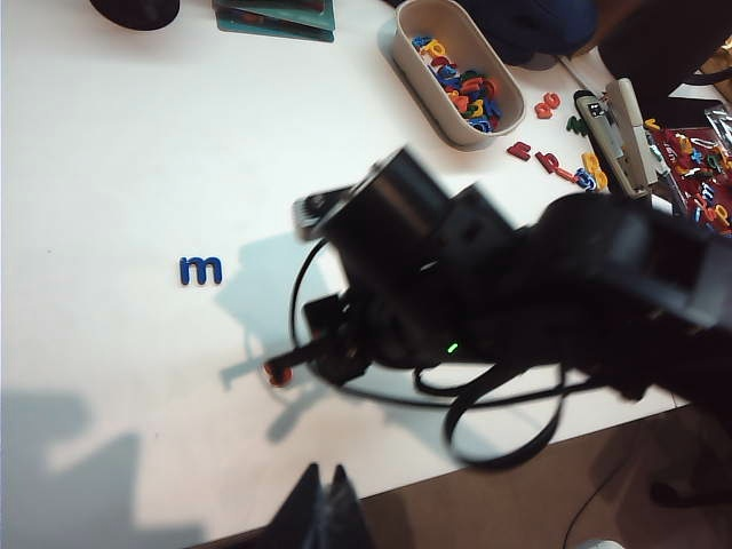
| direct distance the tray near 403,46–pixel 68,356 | 45 centimetres |
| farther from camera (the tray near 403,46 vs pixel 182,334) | The tray near 403,46 |
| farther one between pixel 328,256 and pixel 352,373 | Pixel 328,256 |
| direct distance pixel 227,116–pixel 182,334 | 22 centimetres |
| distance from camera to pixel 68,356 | 39 centimetres |
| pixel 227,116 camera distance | 51 centimetres |
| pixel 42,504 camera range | 36 centimetres |
